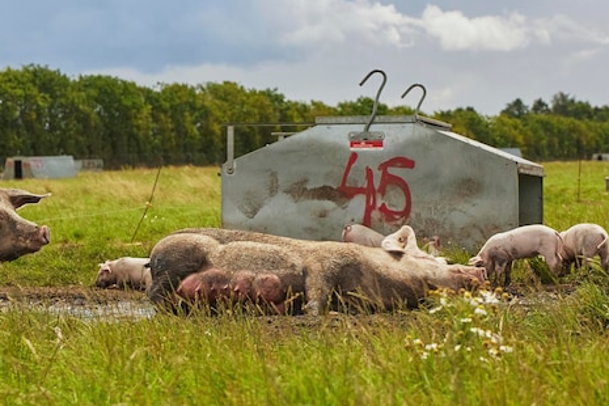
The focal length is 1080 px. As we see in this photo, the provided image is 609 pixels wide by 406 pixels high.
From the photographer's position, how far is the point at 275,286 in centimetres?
907

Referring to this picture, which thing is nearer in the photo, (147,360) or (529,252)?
(147,360)

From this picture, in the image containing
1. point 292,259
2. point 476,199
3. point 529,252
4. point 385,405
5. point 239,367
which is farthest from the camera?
point 476,199

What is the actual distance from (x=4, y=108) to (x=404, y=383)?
6627cm

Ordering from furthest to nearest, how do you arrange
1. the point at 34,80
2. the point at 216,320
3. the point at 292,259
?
1. the point at 34,80
2. the point at 292,259
3. the point at 216,320

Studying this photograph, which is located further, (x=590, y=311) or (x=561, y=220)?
(x=561, y=220)

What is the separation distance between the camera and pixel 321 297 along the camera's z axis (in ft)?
29.6

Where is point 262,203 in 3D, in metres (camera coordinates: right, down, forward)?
(-0.58, 0.01, 14.94)

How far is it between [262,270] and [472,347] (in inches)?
160

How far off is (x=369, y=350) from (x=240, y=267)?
11.0 ft

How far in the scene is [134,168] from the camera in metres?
73.3

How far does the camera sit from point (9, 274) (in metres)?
13.6

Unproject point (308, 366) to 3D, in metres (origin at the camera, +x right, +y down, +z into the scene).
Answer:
(0.02, 0.80, 5.30)

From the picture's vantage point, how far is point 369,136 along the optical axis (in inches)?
573

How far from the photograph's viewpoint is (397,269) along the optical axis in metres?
9.55

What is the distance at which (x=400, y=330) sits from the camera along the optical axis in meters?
6.54

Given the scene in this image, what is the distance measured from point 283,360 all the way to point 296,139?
9169 mm

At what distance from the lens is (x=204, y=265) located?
9311 millimetres

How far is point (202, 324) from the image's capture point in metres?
6.72

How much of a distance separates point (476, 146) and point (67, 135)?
60.4 metres

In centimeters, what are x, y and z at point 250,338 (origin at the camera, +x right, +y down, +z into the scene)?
(-30, 77, 613)

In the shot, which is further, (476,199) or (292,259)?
(476,199)

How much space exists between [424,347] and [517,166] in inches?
361
